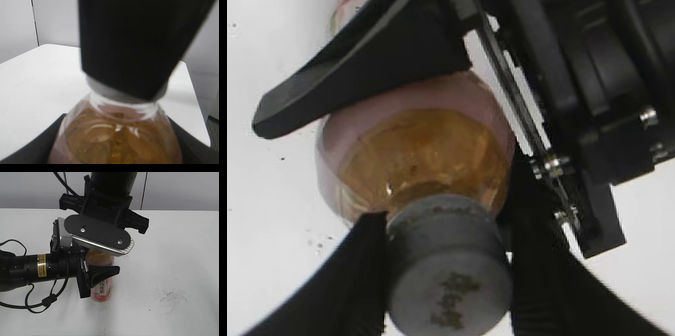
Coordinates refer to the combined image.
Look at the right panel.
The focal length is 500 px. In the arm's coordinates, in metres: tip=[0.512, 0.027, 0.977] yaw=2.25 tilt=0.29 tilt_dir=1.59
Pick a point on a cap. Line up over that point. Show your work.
Cap: pixel (448, 286)
Going straight down, the gripper lands at: (451, 254)
Gap right in the image: about -0.004 m
Gap up in the image: about 0.007 m, after correcting for the viewing angle (in raw pixels, the point is below the landing spot)
Image right, in the arm's axes = (cos(yaw), sin(yaw)) = (cos(2.25), sin(2.25)) = (-0.628, 0.778)
Image up, in the arm's axes = (-sin(yaw), cos(yaw)) = (-0.778, -0.628)
Move = gap right * image right + gap up * image up = -0.004 * (-0.628, 0.778) + 0.007 * (-0.778, -0.628) = (-0.003, -0.008) m
Target = tip + move = (0.512, 0.027) + (-0.003, -0.008) = (0.509, 0.019) m
Distance to move = sqrt((-0.003)^2 + (-0.008)^2) = 0.009 m
Lined up to begin with (within 0.02 m)? 0.009 < 0.02, so yes
